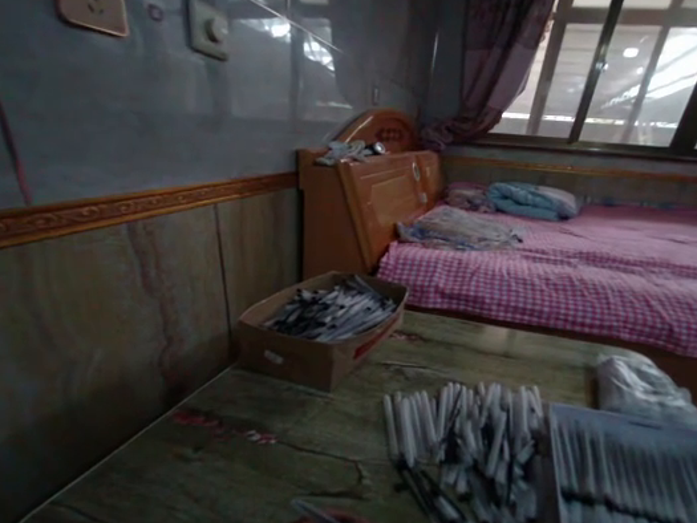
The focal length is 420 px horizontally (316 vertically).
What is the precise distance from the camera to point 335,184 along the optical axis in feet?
3.424

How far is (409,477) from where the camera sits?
456 mm

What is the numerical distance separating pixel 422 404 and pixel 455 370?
12.1 centimetres

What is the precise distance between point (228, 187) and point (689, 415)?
87.0 cm

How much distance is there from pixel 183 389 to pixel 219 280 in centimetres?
27.6

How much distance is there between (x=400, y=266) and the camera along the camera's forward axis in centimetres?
107.0

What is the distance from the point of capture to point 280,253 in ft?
3.610

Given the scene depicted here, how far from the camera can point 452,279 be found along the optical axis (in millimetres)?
1021

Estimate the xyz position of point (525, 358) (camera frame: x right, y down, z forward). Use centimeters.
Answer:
(31.8, 22.9, 71.4)

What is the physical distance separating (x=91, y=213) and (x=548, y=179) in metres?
2.614

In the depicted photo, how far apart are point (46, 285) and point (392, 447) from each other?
0.495m

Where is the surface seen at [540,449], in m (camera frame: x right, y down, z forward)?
(0.233, 0.303, 0.480)

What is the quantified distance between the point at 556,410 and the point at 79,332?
0.663 metres

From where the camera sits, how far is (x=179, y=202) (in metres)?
0.715

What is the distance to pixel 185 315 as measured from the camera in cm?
80.2

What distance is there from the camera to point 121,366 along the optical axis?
686 mm

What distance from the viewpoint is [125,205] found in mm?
618

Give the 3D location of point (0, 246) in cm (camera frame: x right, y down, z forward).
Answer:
(-37.1, -2.2, 50.0)
